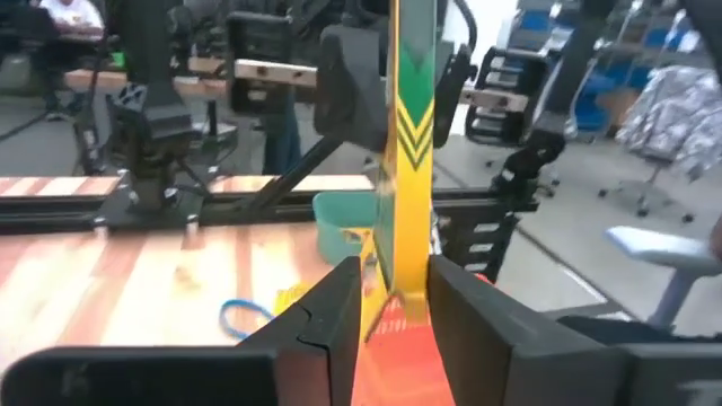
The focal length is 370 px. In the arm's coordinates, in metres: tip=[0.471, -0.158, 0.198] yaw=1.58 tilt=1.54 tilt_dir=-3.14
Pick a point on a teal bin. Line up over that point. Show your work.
Teal bin: at (344, 209)
Spot straight below the gripper: (397, 270)
Error right in the image ≈ -0.024 m
Error up in the image ≈ 0.390 m
Image right, in the arm's axes = (cos(yaw), sin(yaw)) = (cos(1.58), sin(1.58)) = (-0.009, 1.000)
Image up, in the arm's axes = (-sin(yaw), cos(yaw)) = (-1.000, -0.009)
Move = error right × image right + error up × image up = -0.024 × (-0.009, 1.000) + 0.390 × (-1.000, -0.009) = (-0.390, -0.028) m
New position = tip + move = (0.471, -0.158) + (-0.390, -0.028) = (0.081, -0.186) m
Distance to move = √((-0.390)² + (-0.028)²) = 0.391 m
Lined up already (within 0.02 m)? 0.391 ≥ 0.02, so no
